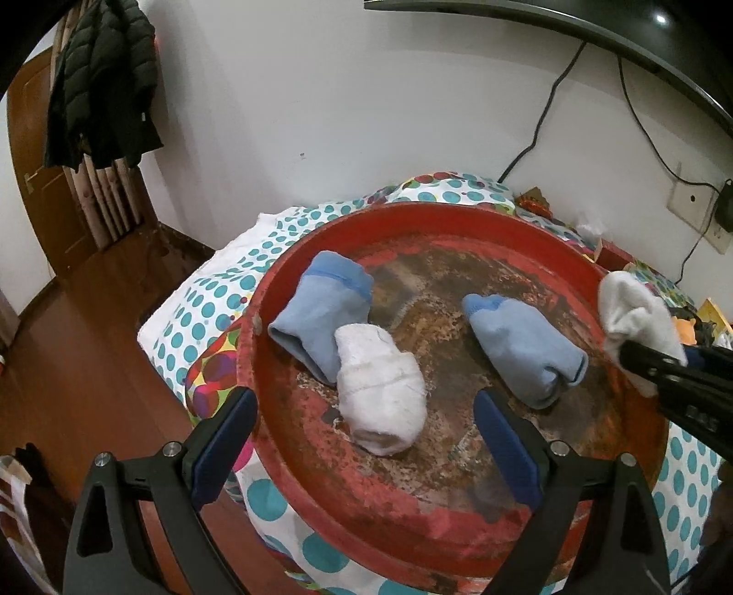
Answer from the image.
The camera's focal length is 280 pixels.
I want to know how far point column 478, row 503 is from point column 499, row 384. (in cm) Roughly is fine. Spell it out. eight centimetres
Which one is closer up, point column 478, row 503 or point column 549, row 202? point column 478, row 503
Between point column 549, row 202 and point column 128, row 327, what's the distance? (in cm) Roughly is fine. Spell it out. one hundred sixty-six centimetres
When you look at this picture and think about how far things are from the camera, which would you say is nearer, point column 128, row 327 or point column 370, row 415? point column 370, row 415
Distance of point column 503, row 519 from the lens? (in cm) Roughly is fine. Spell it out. eleven centimetres
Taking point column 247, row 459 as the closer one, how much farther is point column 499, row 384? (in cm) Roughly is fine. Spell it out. four centimetres
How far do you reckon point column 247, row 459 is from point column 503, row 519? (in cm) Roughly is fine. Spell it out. fifteen centimetres
